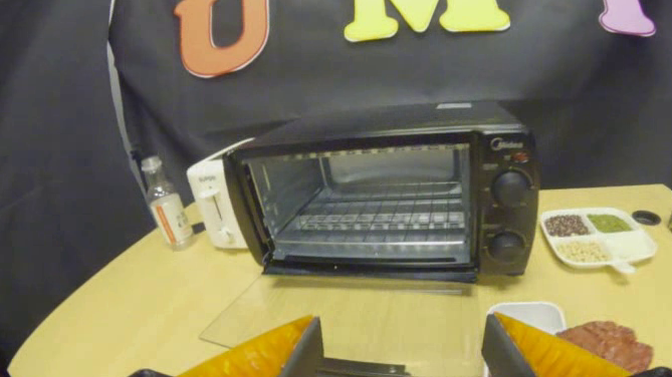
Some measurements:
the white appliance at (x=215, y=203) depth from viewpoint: 48.1 centimetres
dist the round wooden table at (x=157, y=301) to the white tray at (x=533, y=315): 48.7 centimetres
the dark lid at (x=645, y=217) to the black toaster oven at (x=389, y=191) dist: 45.0 centimetres
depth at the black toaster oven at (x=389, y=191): 53.5 centimetres
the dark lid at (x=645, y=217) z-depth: 33.9 centimetres
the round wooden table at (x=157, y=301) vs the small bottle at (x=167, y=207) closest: the round wooden table
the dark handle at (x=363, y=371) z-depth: 20.6 centimetres
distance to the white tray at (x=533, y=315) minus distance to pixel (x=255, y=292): -17.5 centimetres
